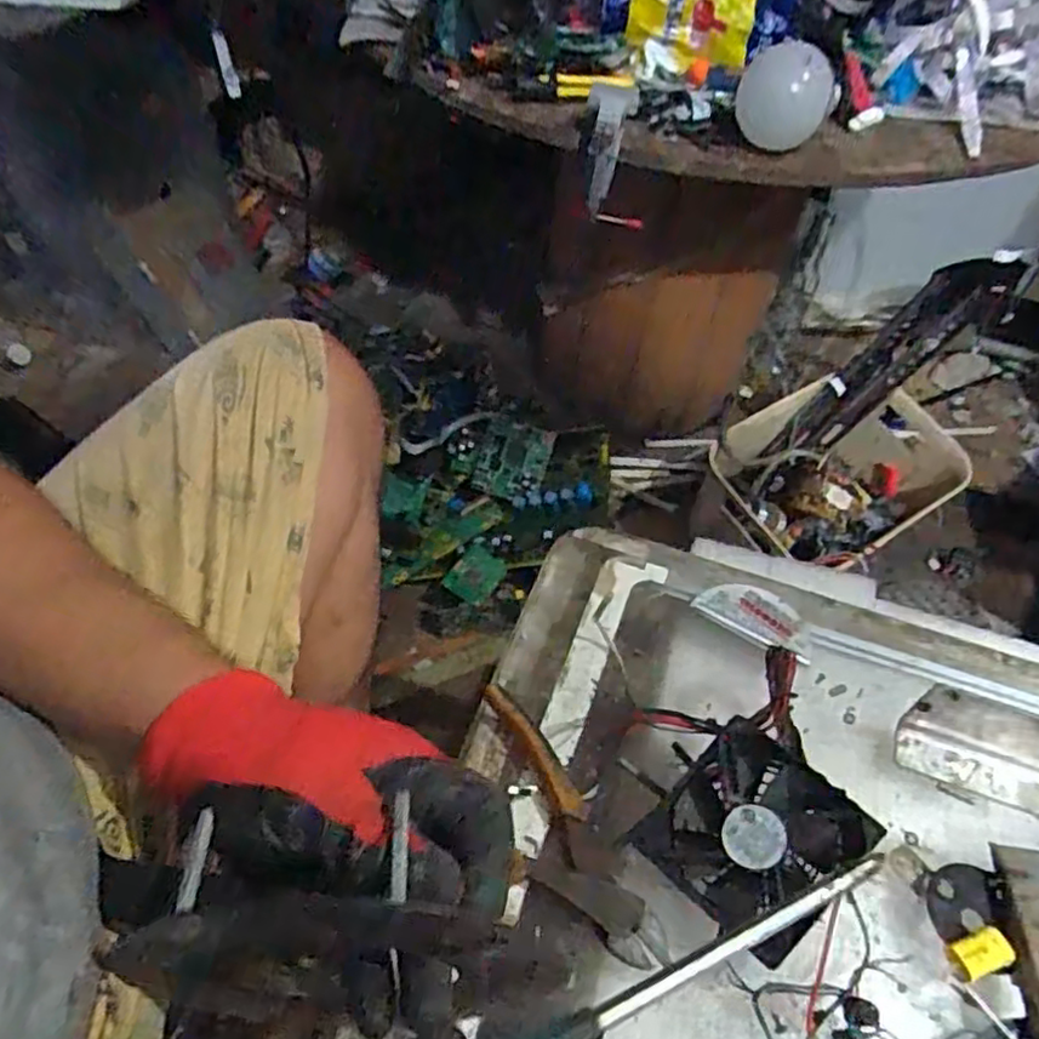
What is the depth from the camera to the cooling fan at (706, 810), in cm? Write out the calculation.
Opposite edges: (685, 719), (861, 860)
Physical size across the line of sight ≈ 12.1 cm
Size in pixels = √((861 − 685)² + (860 − 719)²) = 226 px
Focal length ≈ 760 px
Distance from the camera = focal length × physical size / size in pixels = 760 × 12.1 / 226 = 40.7 cm
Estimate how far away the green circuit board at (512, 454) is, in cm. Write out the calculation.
Opposite edges: (524, 422), (499, 499)
Physical size across the line of sight ≈ 10.0 cm
Size in pixels = √((524 − 499)² + (499 − 422)²) = 81 px
Distance from the camera = focal length × physical size / size in pixels = 760 × 10.0 / 81 = 93.8 cm
